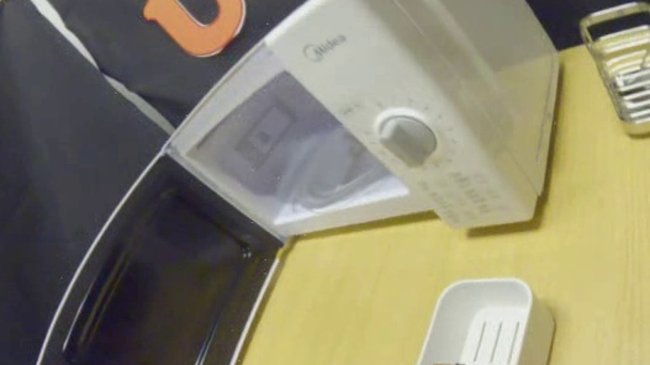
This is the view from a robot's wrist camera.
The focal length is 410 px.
Could you estimate how much farther point 196,14 is from the camera than the white rectangular dish @ 486,331? No need to be exact.
Answer:
About 59 centimeters.
quick check: point 164,238 or point 401,318 closer to cam?
Answer:
Point 401,318.
Of point 625,300 and point 484,312, which lies nearer to the camera?
Answer:
Point 625,300.
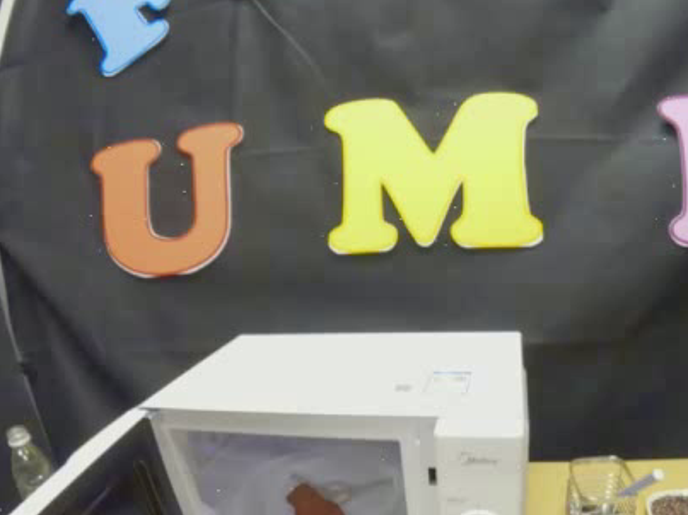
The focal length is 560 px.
Could you estimate how much farther point 646,249 is from the camera than point 352,425? No need to be exact.
Answer:
About 32 centimeters.
quick check: point 405,340 or point 357,326 closer to cam?
Answer:
Point 405,340.
Of point 69,495 and point 285,237, which lies nearer to the camera?
Answer:
Point 69,495.
